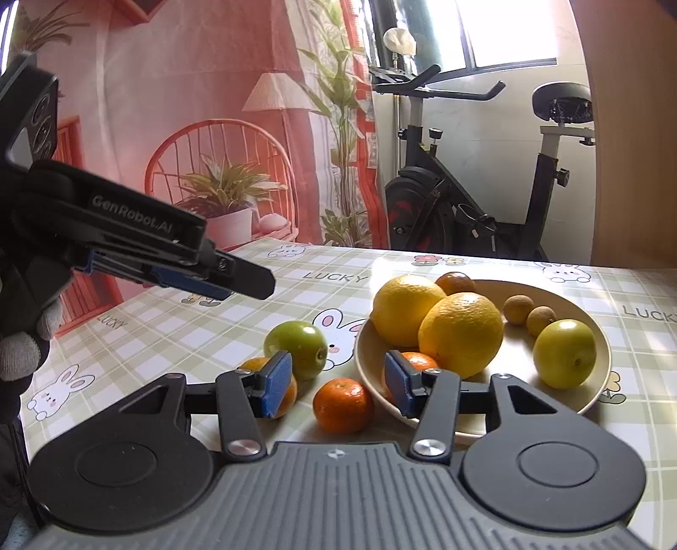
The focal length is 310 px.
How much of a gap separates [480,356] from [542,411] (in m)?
0.114

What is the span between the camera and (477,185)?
4.157 feet

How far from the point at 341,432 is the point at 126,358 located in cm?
25.8

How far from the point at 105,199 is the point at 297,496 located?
0.110m

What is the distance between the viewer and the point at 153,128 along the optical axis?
0.586 meters

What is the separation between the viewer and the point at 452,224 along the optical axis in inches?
44.68

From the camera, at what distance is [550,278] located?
322mm

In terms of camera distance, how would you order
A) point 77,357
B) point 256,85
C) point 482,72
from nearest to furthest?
point 77,357 → point 256,85 → point 482,72

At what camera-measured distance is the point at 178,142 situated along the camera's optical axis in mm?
633

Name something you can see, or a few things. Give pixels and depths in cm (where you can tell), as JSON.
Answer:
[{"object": "mandarin", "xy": [343, 405], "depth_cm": 17.1}, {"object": "cream bowl", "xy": [601, 381]}, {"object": "green fruit", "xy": [564, 353], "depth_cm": 15.2}]

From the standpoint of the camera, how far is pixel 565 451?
0.046 metres

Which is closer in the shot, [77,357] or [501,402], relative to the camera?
[501,402]

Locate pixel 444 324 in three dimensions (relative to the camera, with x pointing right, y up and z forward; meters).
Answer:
(0.065, -0.027, 0.182)

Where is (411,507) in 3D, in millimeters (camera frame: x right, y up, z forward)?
(13, -38, 41)

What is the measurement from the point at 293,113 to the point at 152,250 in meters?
0.840

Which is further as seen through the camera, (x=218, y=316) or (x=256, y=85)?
(x=256, y=85)

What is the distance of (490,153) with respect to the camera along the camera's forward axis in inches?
45.65

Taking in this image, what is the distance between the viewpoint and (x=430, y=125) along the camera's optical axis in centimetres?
132.2
